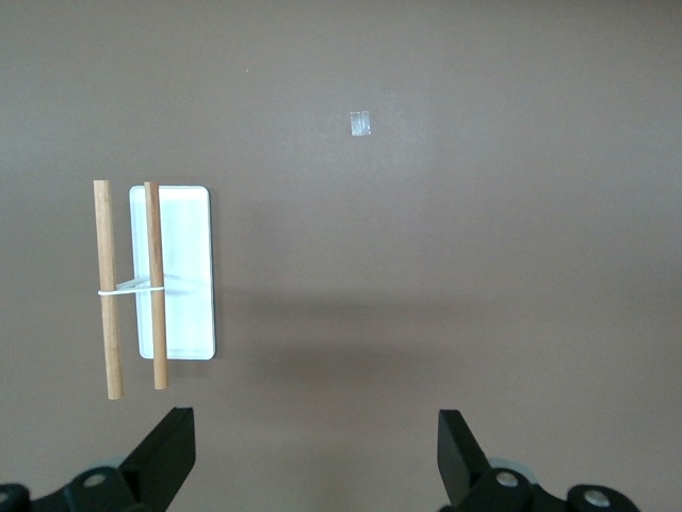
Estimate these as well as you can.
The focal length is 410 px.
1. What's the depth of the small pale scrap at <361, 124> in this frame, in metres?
Somewhere near 0.537 metres.
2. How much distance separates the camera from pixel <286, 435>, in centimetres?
Pixel <286, 435> sits about 59.6 centimetres away.
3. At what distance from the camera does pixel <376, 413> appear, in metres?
Close to 0.587 metres.
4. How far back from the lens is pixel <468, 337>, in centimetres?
Approximately 56.9 centimetres.
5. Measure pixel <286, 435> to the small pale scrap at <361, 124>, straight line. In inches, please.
Roughly 17.6 inches.
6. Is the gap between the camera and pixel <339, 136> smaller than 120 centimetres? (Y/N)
Y.
